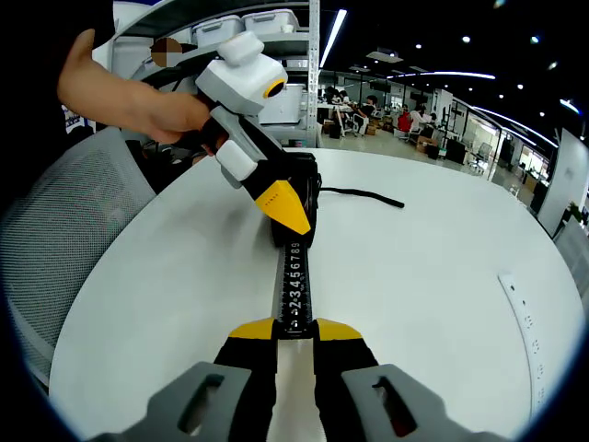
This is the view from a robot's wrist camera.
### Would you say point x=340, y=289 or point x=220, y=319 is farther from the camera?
point x=340, y=289

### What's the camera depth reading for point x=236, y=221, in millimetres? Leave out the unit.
245

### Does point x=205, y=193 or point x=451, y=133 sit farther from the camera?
point x=451, y=133

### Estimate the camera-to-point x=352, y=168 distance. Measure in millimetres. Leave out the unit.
395

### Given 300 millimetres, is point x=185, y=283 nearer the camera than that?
yes

